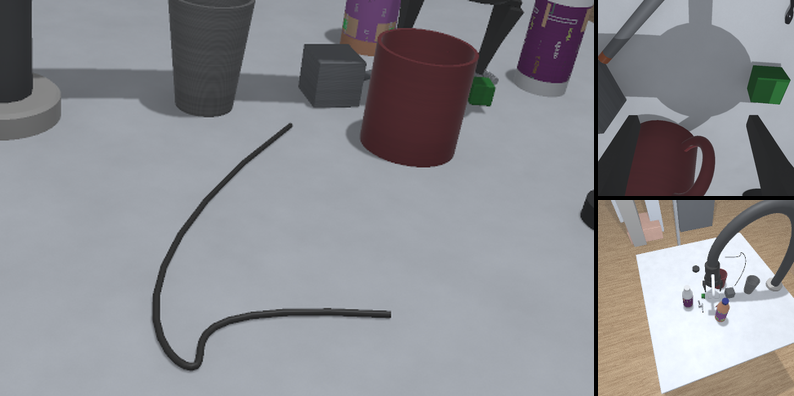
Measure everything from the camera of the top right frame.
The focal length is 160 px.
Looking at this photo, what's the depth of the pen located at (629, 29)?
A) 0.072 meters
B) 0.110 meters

B

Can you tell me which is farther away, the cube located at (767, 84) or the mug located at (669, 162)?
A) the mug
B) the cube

A

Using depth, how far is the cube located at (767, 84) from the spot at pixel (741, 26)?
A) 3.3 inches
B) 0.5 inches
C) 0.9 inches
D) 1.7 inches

D

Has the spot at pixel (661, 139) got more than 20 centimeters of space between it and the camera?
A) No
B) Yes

A

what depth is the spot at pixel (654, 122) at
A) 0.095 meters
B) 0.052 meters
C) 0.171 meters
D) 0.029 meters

C

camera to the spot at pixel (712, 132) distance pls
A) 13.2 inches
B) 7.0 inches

B

